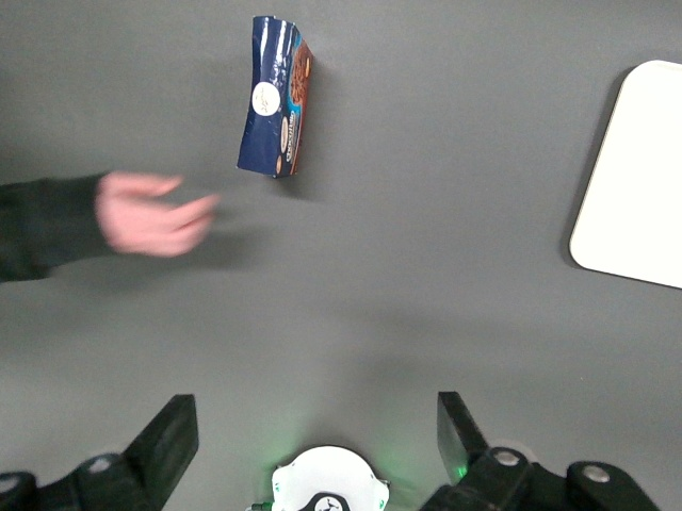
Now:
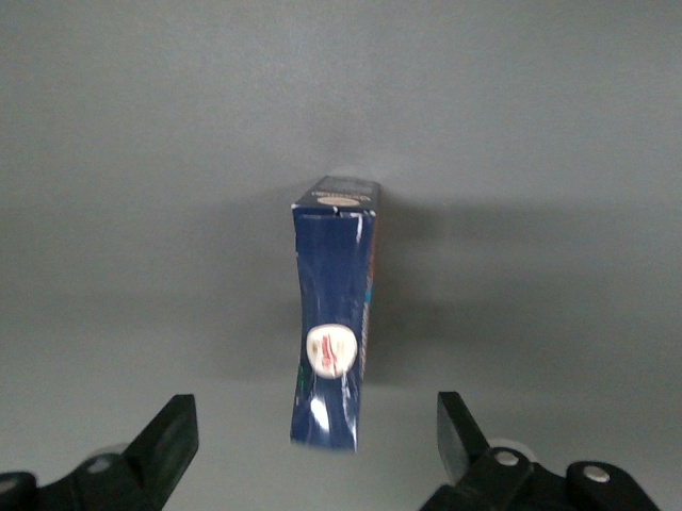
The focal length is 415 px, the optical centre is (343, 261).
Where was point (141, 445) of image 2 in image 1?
on the gripper
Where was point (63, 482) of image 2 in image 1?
on the gripper
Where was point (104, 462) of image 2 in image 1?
on the gripper
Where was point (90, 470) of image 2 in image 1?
on the gripper
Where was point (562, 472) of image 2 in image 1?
on the gripper
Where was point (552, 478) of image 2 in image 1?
on the gripper
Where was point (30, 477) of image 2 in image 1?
on the gripper
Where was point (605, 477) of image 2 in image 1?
on the gripper
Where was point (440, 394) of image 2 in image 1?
on the gripper
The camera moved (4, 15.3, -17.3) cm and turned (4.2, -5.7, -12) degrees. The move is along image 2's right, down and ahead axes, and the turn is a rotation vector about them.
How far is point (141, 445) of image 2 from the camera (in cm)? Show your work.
In image 1: it moves with the camera, so can't triangulate
Depth by eye ≈ 11.5 cm
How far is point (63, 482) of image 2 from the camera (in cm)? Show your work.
In image 1: it moves with the camera, so can't triangulate
Depth by eye ≈ 10.2 cm
